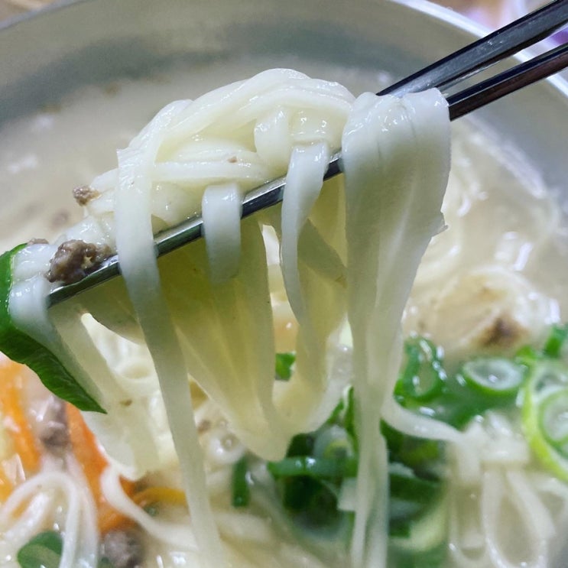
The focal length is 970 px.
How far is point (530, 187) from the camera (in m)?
0.311
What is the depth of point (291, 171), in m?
0.189
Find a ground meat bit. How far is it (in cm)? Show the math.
Position in the image: (76, 261)
Opposite edges: (45, 275), (107, 246)
Apparent size = sqrt((107 - 45)**2 + (275 - 246)**2) = 68 px
Physical size ~ 1.3 cm
Distance from the camera = focal length * physical size / apparent size = 970 * 1.3 / 68 = 18.5 cm
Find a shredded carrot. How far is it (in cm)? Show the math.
Position in the image: (95, 469)
Opposite edges: (68, 404), (117, 527)
Apparent size = sqrt((117 - 68)**2 + (527 - 404)**2) = 132 px
Physical size ~ 3.6 cm
Distance from the camera = focal length * physical size / apparent size = 970 * 3.6 / 132 = 26.5 cm
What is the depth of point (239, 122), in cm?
19.8
